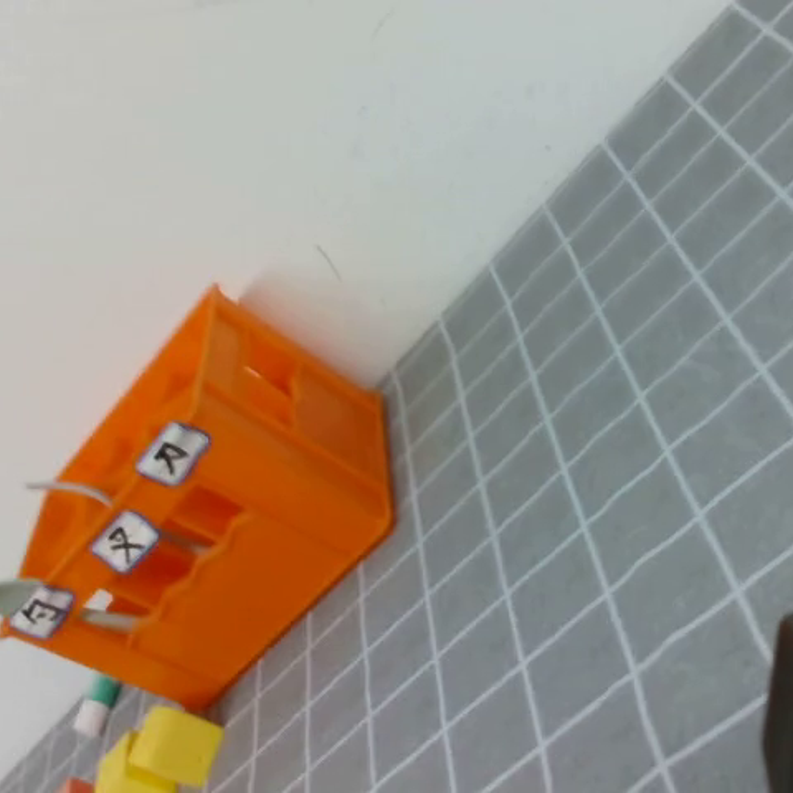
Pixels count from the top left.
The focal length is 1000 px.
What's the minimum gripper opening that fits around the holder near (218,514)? Maybe 0.217 meters.
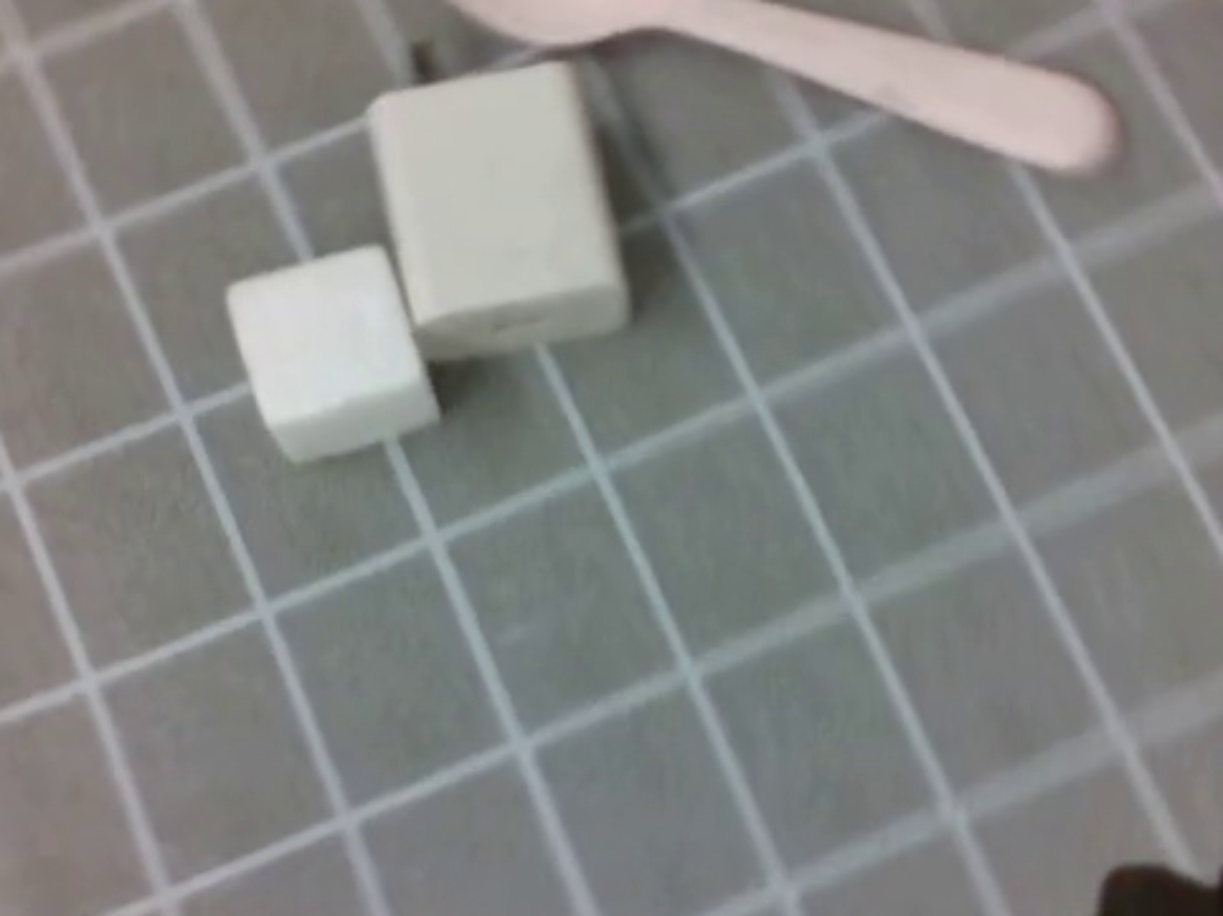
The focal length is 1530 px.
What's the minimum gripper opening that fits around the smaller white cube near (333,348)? Maybe 0.035 meters.
